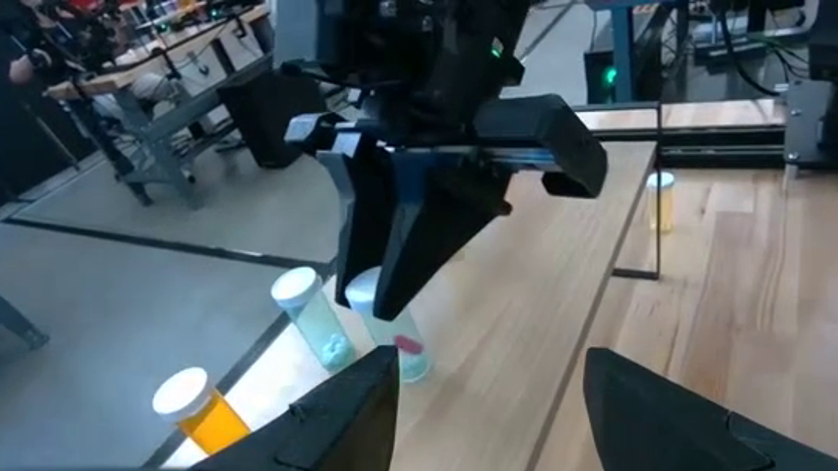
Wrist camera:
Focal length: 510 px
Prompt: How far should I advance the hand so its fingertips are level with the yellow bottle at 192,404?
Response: Looks like 9.8 centimetres.

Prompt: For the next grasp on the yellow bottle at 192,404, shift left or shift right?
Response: From what I can see, left.

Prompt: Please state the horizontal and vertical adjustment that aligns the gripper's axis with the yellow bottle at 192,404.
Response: You'd move 13.0 centimetres to the left and 7.4 centimetres down.

